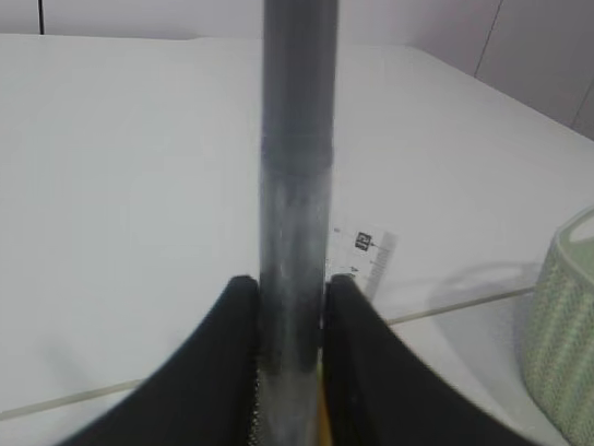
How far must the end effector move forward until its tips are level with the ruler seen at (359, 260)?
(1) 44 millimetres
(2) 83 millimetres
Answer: 1
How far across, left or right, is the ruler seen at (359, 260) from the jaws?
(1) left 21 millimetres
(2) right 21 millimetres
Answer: 2
